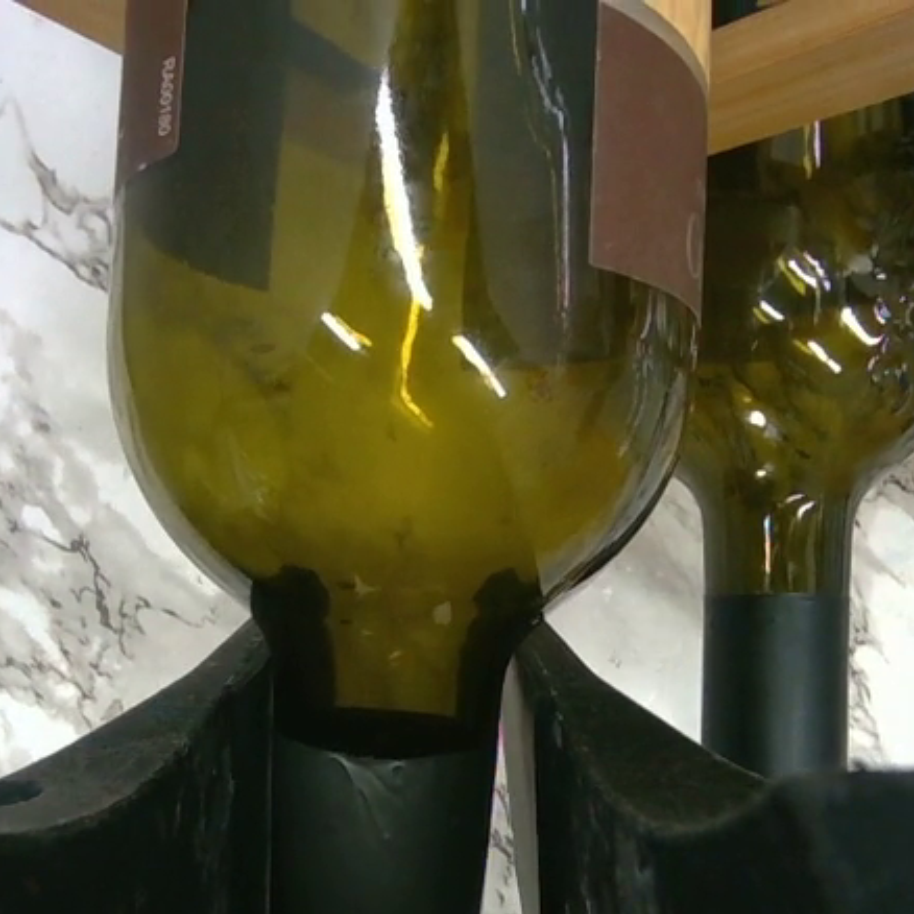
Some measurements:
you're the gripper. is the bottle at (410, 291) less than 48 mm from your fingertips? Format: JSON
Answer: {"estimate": false}
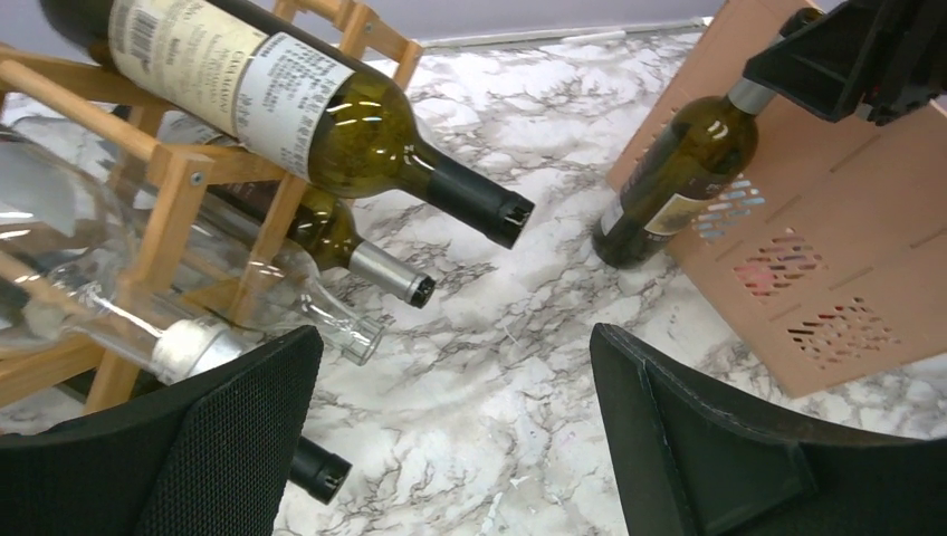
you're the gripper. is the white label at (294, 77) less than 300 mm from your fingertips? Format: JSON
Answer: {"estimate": true}
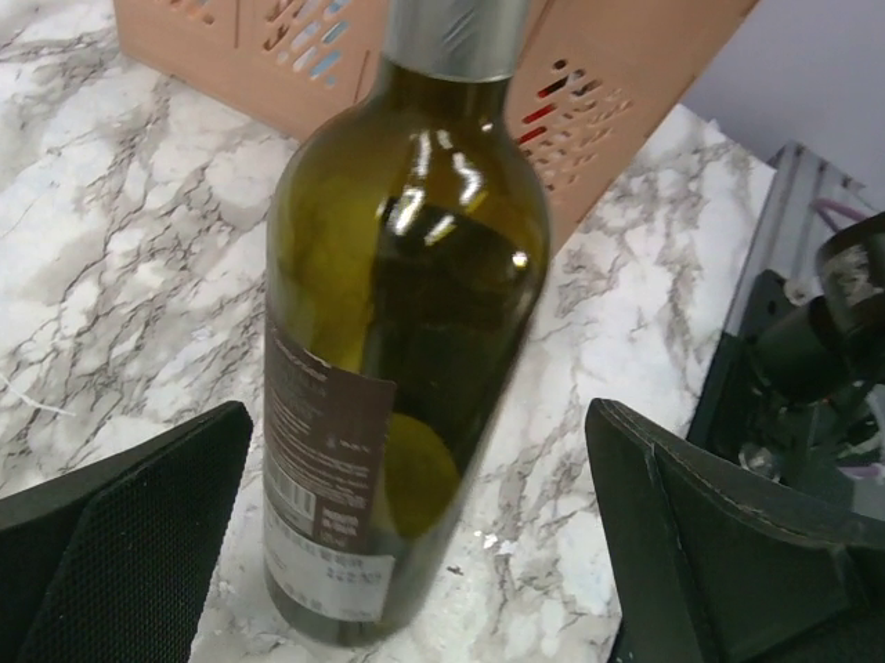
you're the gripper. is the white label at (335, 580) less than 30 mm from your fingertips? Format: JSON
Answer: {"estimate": false}
